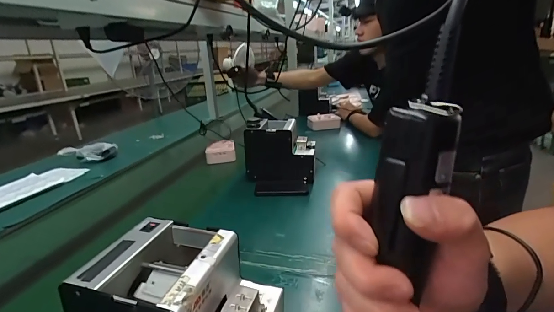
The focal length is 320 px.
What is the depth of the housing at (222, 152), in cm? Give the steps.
Opposite edges: (205, 152), (235, 152)
Actual size ≈ 10.4 cm
Apparent size = 235 − 205 = 30 px
Depth = focal length × actual size ÷ apparent size = 320 × 10.4 ÷ 30 = 110.9 cm
